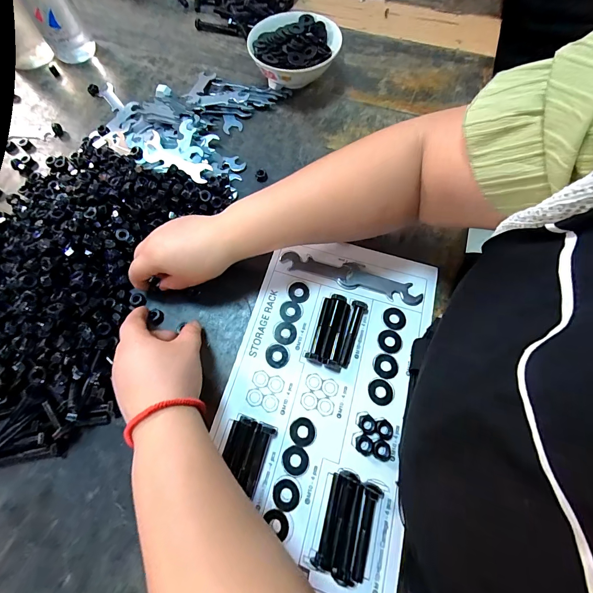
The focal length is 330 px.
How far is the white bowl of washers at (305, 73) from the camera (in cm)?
51.6
